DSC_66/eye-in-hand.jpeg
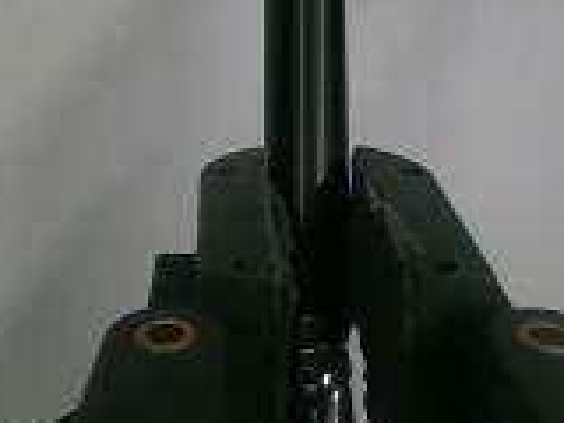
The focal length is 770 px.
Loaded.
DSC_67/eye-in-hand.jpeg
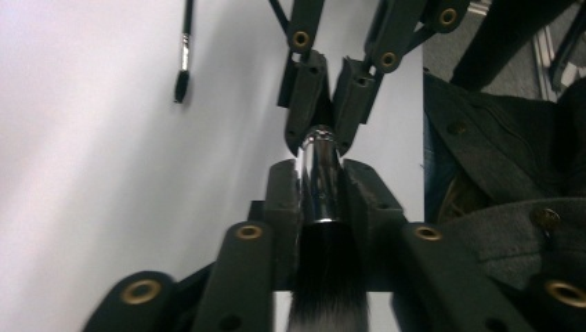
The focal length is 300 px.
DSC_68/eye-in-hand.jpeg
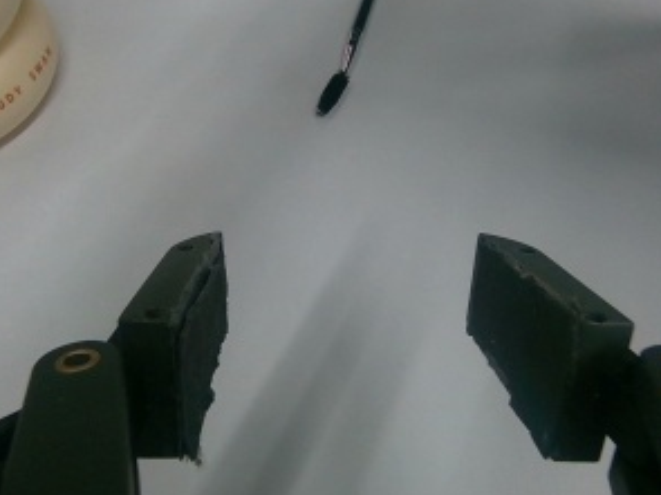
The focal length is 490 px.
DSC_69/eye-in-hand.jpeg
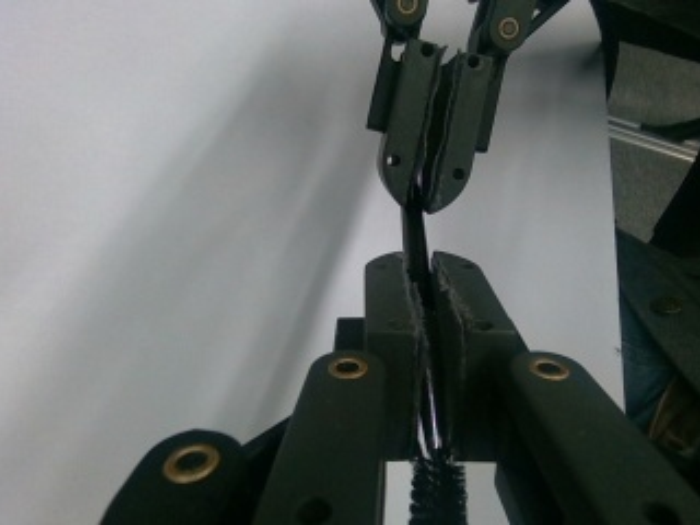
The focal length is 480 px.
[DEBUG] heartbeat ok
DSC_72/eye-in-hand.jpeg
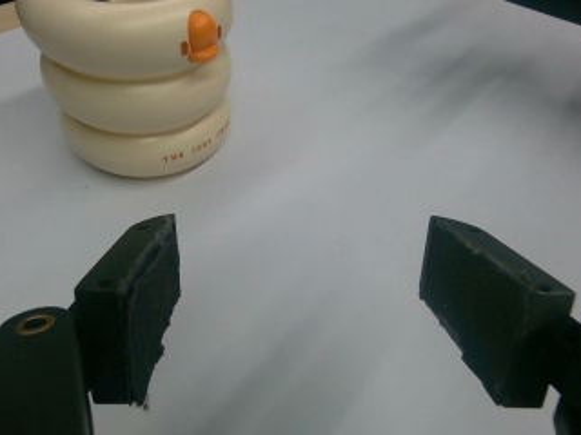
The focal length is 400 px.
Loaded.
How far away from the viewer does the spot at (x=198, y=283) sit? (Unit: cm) 19.5
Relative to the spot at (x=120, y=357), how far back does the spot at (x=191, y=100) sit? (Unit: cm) 13.4
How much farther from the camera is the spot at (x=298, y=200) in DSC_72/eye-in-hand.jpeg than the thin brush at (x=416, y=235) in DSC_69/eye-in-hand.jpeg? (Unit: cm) 13.1
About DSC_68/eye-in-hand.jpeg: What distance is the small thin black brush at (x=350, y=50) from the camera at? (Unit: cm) 23.3
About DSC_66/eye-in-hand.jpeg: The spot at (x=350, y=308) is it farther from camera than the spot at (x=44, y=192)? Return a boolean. False
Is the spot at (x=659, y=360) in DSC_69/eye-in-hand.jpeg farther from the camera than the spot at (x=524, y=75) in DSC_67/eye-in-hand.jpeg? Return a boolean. False
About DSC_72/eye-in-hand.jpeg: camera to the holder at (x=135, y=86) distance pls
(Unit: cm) 18.6
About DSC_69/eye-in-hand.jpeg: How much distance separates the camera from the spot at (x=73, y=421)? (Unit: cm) 15.9
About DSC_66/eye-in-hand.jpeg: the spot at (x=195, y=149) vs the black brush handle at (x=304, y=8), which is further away spot at (x=195, y=149)
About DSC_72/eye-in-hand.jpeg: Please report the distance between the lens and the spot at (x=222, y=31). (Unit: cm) 19.1
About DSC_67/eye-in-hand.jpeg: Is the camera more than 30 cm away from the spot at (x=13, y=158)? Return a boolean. False
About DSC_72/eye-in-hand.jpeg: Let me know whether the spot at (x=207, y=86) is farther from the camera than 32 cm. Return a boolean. False
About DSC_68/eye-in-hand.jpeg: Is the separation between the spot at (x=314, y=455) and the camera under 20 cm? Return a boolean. True
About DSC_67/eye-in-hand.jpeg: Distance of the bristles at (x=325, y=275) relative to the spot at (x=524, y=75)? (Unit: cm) 136.2
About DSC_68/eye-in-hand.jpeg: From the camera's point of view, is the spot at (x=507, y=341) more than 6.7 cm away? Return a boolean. True
